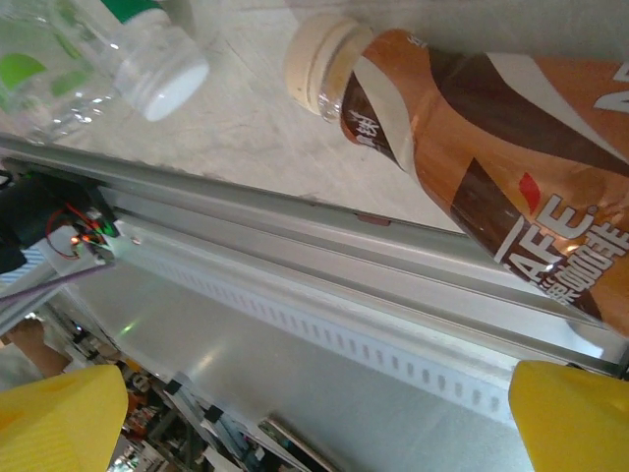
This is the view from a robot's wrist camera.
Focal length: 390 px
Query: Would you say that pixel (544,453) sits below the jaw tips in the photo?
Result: yes
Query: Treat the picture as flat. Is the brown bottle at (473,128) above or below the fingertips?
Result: above
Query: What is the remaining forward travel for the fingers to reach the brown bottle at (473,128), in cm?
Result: 2.8 cm
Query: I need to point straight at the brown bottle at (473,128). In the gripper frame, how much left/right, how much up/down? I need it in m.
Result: 0.038 m to the right, 0.055 m up
